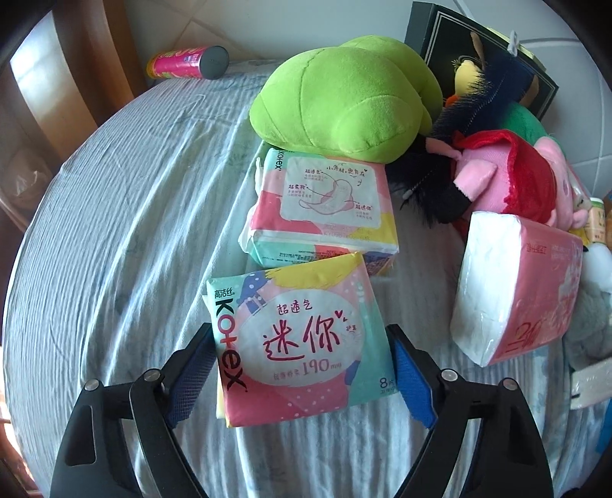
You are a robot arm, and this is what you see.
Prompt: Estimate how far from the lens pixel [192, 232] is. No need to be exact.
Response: About 0.16 meters.

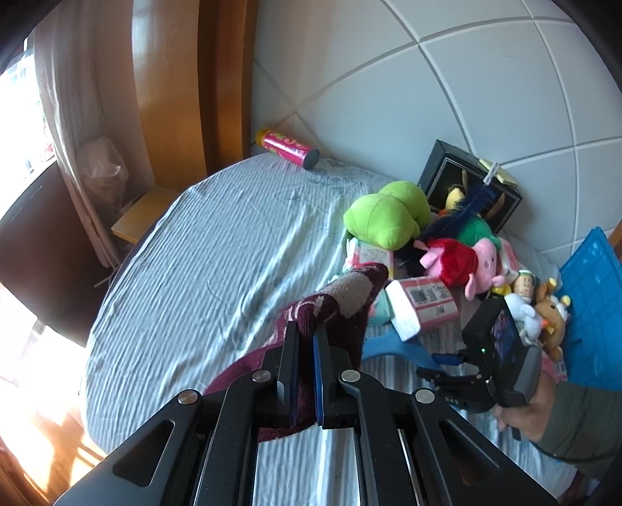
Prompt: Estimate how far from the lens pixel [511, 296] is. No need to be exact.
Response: About 0.35 meters.

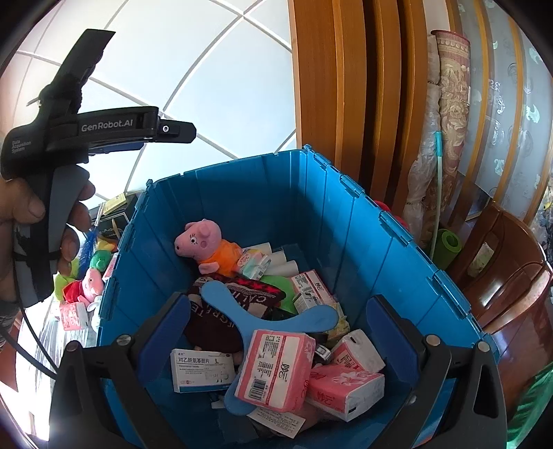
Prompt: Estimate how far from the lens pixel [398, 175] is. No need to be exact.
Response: About 0.74 meters.

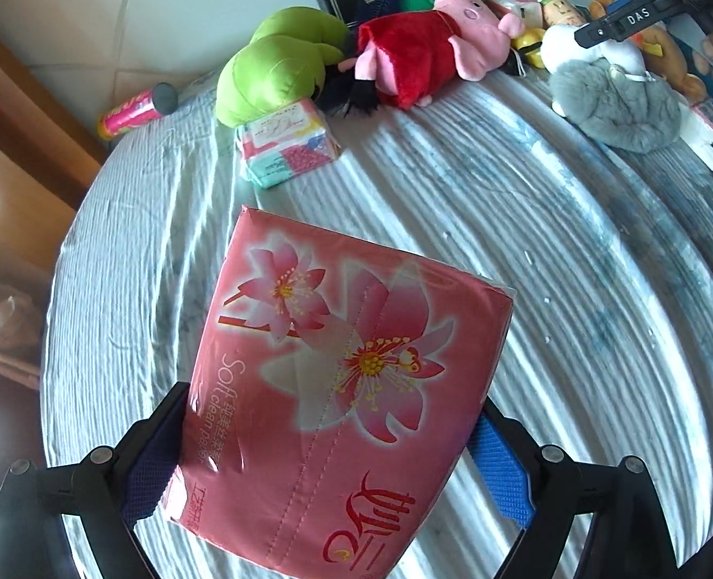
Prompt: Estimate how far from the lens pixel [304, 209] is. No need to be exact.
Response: About 0.29 meters.

